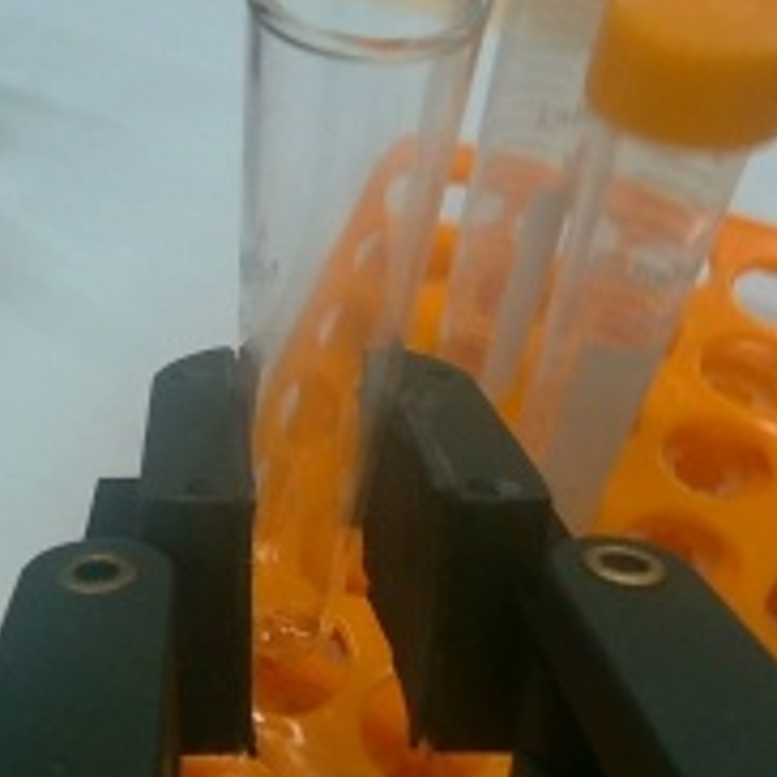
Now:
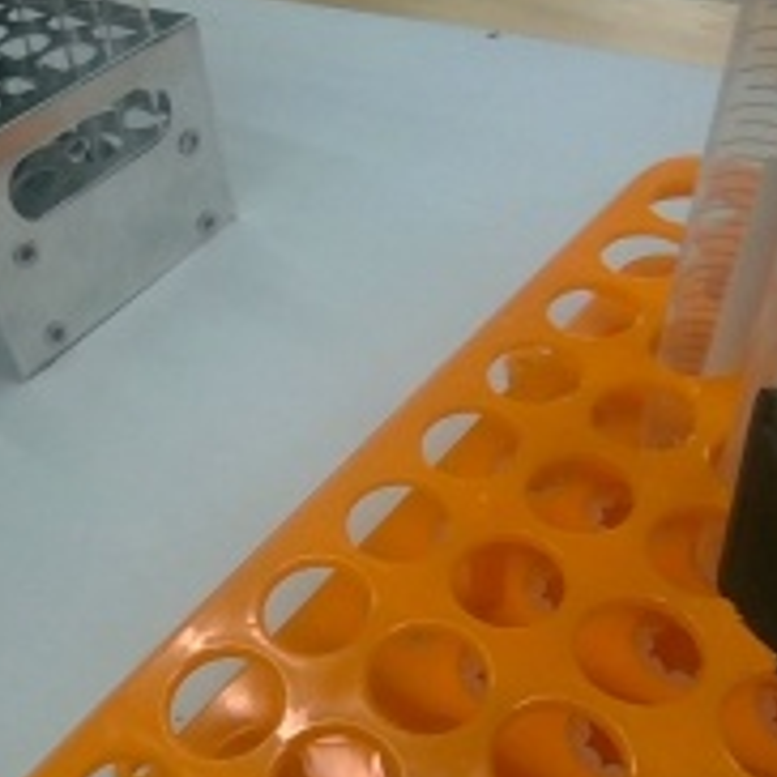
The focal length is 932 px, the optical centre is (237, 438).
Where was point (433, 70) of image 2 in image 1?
[193, 16]
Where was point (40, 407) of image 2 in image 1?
out of view
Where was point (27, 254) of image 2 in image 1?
out of view
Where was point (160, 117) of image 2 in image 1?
out of view
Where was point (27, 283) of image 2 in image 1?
out of view
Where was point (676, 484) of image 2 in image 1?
hidden
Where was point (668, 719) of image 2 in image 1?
out of view
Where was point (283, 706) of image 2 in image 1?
out of view
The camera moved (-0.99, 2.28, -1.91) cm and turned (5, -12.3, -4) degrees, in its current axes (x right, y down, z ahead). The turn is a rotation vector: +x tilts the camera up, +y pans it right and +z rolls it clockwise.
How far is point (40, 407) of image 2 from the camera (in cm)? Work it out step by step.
Match in image 1: out of view, so can't triangulate
Depth by eye ≈ 28.3 cm
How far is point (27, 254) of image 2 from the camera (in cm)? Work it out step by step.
Match in image 1: out of view, so can't triangulate
Depth by eye ≈ 27.5 cm
